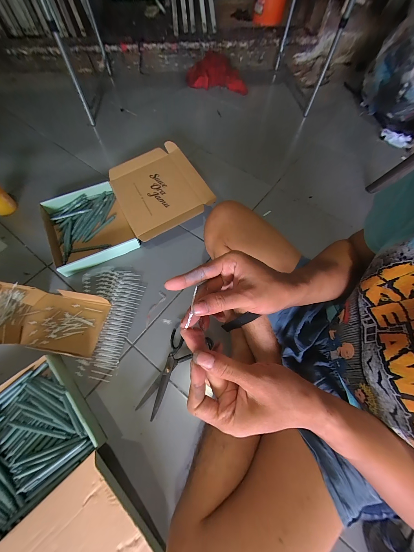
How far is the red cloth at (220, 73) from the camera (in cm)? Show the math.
Opposite edges: (186, 78), (246, 87)
True size ≈ 34.4 cm
Size in pixels = sqrt((246 - 186)^2 + (87 - 78)^2) = 61 px
Focal length ≈ 200 px
Depth = focal length * true size / size in pixels = 200 * 34.4 / 61 = 112.8 cm
